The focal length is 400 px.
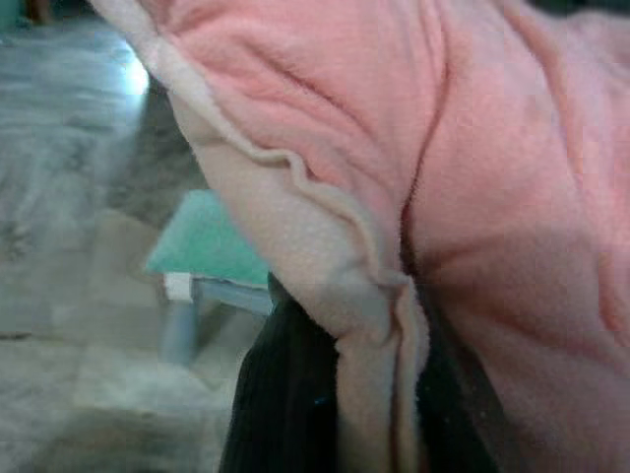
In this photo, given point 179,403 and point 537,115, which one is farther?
point 179,403

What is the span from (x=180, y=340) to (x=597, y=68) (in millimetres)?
949

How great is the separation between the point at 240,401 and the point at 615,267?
0.077m

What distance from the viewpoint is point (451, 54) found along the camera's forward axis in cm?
8.4

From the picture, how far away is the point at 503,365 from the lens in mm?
76

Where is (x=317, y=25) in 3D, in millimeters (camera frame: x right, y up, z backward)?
(0, 37, -69)

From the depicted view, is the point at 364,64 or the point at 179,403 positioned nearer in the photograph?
the point at 364,64

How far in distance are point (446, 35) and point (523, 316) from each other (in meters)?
0.059

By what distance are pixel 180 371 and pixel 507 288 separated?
3.313 ft

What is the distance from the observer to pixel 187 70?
68 mm

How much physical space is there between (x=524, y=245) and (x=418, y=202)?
0.86 inches

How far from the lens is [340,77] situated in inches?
2.77

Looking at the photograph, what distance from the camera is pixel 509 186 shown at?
0.259ft

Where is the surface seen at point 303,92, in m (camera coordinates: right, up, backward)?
(-0.002, 0.025, -0.070)

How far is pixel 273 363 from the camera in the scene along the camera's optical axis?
0.062m

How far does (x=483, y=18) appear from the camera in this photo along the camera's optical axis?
0.088 meters

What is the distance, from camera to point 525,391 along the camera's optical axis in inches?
2.93

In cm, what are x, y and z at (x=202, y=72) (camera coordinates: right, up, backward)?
(-2.0, 2.8, -6.8)

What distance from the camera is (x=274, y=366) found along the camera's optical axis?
2.41 inches

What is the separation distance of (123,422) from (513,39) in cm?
100.1
